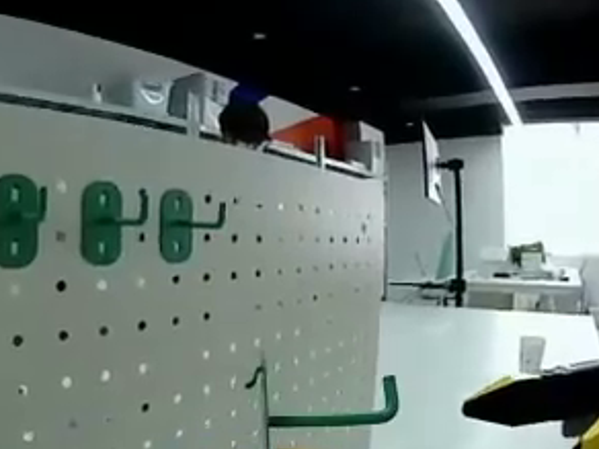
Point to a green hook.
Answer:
[341,419]

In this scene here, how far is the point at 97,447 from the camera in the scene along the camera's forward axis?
0.203 m

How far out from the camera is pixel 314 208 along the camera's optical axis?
38.4cm

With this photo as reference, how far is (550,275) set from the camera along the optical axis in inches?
131.03

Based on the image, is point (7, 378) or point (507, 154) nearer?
point (7, 378)

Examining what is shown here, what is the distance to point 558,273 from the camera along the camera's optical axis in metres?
3.312

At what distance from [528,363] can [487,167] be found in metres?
4.866

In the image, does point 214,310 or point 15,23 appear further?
point 15,23

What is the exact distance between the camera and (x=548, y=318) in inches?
61.82

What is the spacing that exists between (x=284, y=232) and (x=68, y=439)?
8.70 inches

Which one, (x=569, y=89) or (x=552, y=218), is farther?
(x=552, y=218)

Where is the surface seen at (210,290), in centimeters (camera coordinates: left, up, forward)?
(5.9, -4.3, 28.0)

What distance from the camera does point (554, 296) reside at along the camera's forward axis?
309.1cm

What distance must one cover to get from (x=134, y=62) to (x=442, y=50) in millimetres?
2718

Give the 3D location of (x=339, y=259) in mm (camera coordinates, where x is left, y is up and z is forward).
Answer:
(-39, -33, 417)

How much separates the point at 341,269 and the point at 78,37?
9.772 ft

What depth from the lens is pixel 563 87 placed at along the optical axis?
14.160 feet

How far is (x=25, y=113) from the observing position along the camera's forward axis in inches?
7.01
